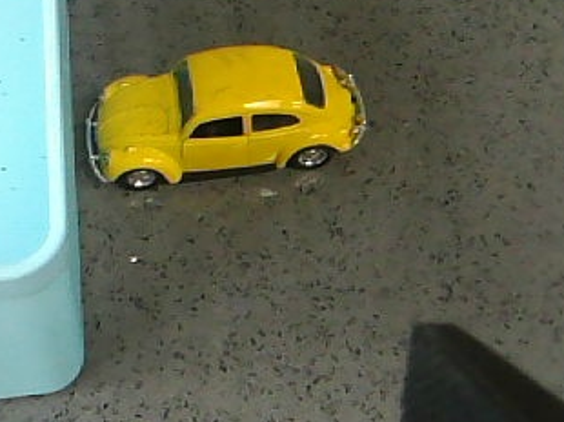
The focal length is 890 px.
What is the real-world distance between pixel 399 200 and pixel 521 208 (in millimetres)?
46

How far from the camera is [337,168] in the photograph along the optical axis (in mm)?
367

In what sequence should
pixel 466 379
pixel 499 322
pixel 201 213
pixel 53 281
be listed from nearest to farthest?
pixel 466 379 → pixel 53 281 → pixel 499 322 → pixel 201 213

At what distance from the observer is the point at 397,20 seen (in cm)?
41.0

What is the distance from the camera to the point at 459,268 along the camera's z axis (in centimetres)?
34.3

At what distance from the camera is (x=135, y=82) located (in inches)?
14.12

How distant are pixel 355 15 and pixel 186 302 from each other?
0.535 feet

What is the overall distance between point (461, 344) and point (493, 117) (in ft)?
0.947

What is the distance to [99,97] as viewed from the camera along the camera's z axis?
1.186 feet

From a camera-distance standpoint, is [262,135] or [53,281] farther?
[262,135]

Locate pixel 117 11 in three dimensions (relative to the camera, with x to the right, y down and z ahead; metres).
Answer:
(-0.077, -0.094, 0.410)

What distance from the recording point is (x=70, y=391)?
1.016 ft

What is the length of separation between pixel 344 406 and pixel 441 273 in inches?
2.53

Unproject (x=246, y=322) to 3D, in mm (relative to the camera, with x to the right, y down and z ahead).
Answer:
(-13, 41, 328)

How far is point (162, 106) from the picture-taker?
1.139 ft

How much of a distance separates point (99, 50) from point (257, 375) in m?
0.170

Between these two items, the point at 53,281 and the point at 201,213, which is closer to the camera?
the point at 53,281

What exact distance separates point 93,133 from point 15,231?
0.174 ft

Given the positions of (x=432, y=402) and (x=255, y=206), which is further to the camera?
(x=255, y=206)

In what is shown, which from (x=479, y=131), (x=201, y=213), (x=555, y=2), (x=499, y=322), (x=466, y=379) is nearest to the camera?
(x=466, y=379)

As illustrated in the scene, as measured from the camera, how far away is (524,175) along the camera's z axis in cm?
36.7

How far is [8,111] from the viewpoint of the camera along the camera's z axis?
0.373m

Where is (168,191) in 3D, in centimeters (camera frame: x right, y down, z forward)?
(-4.6, -0.8, 35.9)
